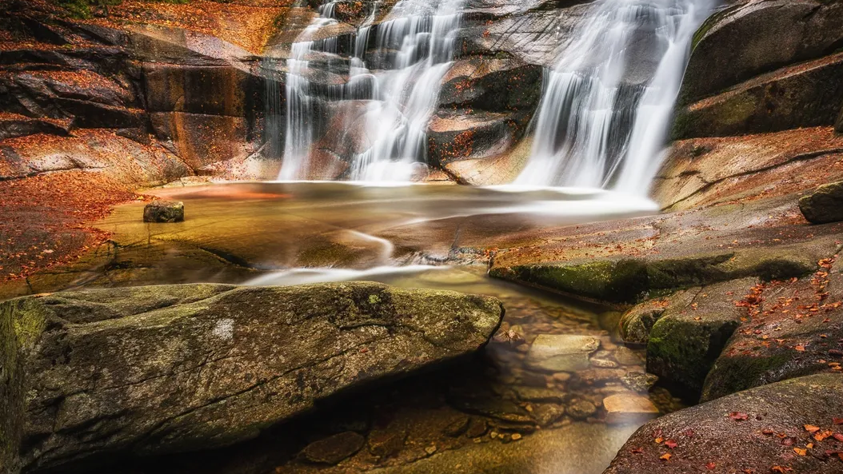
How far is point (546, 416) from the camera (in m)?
3.693
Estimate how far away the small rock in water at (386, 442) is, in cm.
330.7
